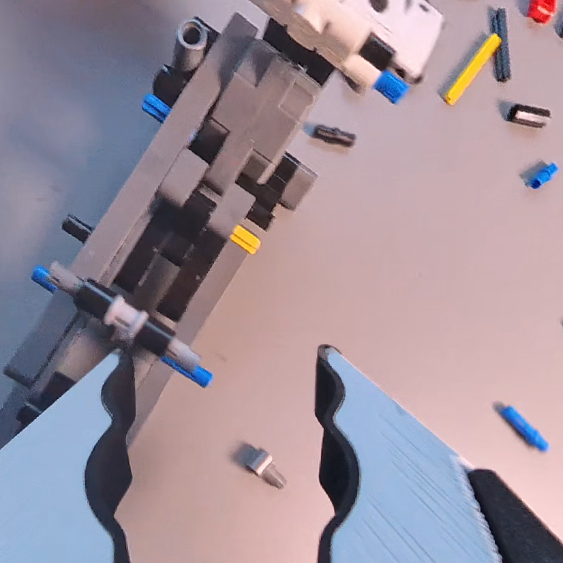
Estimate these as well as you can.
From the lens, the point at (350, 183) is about 23.5 cm away.
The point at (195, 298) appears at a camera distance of 16.7 cm.
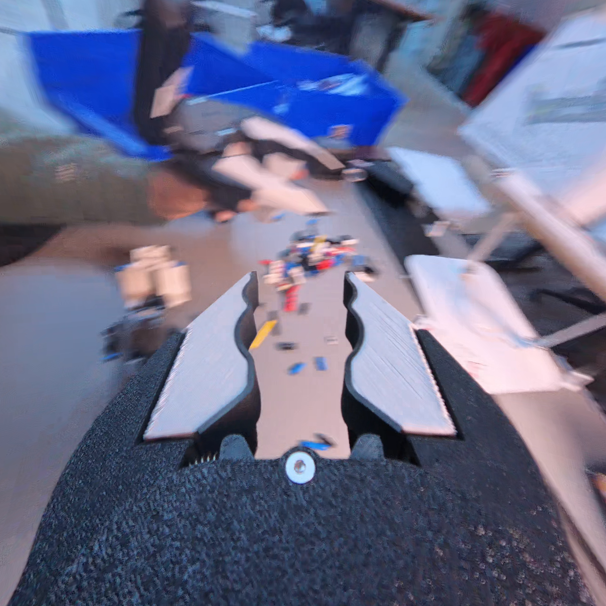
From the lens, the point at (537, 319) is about 153.7 cm away.
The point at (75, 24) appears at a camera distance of 214.9 cm.
